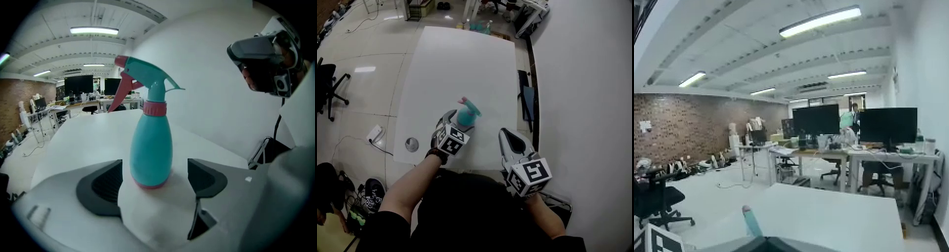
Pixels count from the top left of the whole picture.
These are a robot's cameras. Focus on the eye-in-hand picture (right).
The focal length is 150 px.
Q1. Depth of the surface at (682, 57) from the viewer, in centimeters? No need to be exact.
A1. It's 289 cm away.

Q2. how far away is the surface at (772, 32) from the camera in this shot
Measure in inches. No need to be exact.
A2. About 113 in.

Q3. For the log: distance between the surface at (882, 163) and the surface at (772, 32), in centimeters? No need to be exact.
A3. roughly 291 cm

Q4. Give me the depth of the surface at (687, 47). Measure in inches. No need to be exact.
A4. It's roughly 92 in from the lens.

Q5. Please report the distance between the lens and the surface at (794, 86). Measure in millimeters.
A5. About 5416 mm.

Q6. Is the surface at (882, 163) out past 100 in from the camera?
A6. No.

